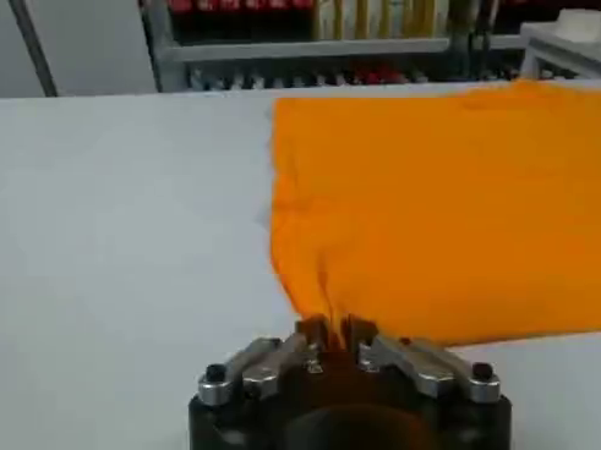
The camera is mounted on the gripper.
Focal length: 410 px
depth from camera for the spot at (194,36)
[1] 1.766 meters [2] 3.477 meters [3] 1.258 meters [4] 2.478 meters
3
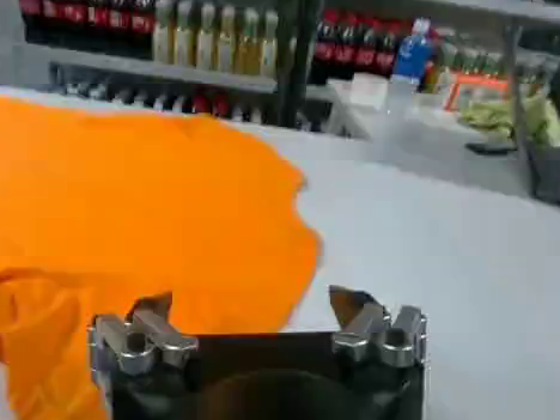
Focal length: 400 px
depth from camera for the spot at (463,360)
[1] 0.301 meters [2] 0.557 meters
1
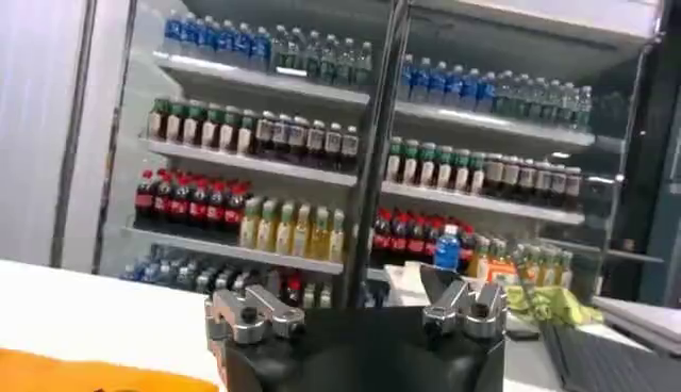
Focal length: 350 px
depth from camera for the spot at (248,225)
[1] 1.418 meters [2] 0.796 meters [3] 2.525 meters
1
